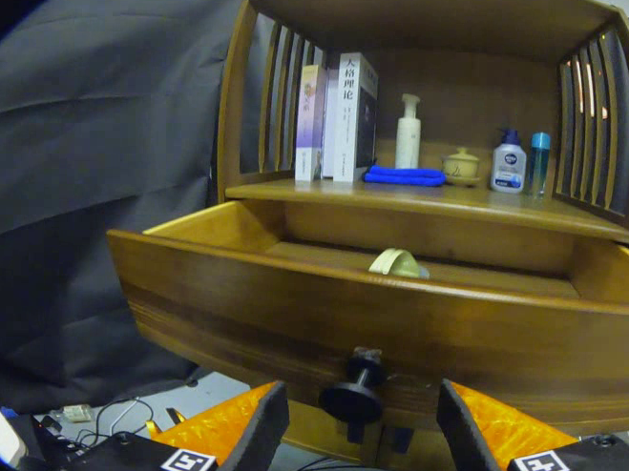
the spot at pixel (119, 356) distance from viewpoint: 80.5 centimetres
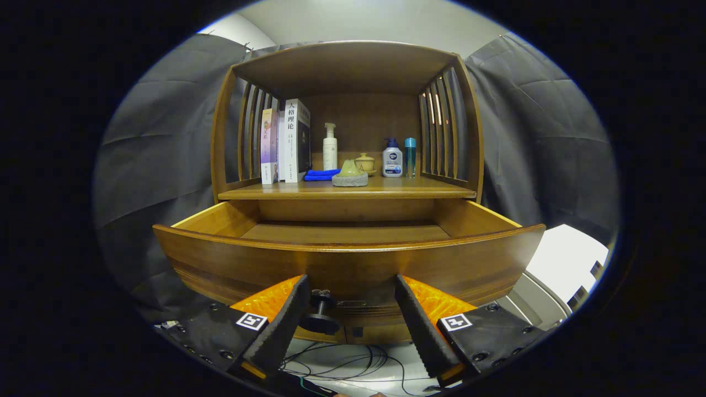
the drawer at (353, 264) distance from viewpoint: 12.8 centimetres
